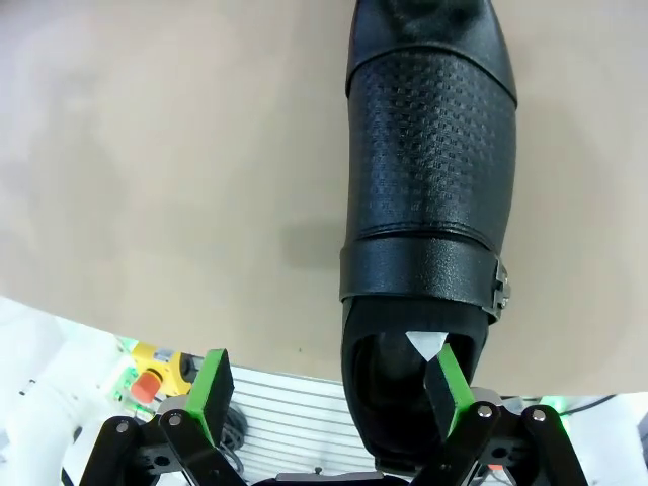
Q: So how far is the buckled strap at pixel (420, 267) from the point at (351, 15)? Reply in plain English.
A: Straight-line distance, the buckled strap at pixel (420, 267) to the point at (351, 15): 13.7cm.
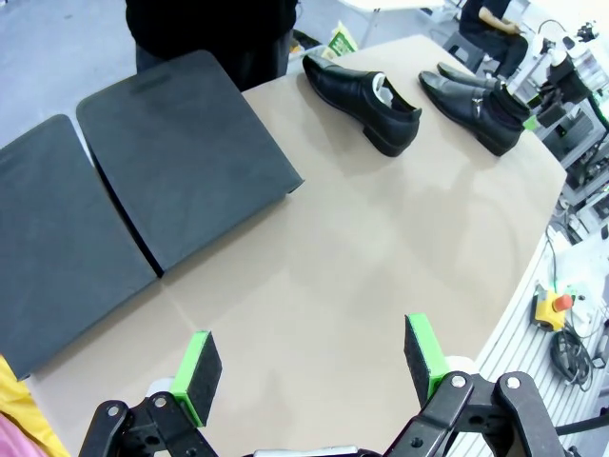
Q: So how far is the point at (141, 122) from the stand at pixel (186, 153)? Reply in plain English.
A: Straight-line distance, the point at (141, 122) to the stand at pixel (186, 153): 7.2cm.
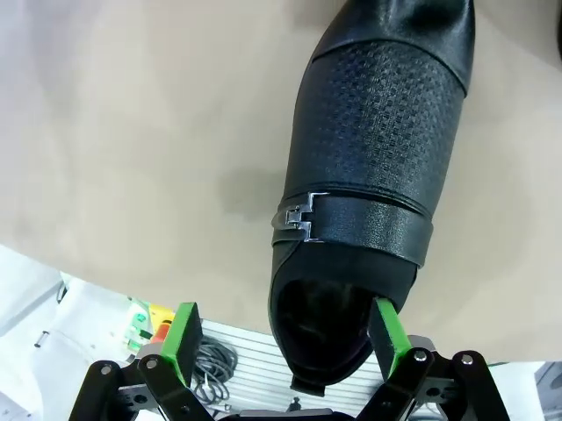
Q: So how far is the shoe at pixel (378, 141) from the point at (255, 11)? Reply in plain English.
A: Straight-line distance, the shoe at pixel (378, 141) to the point at (255, 11): 11.1cm.
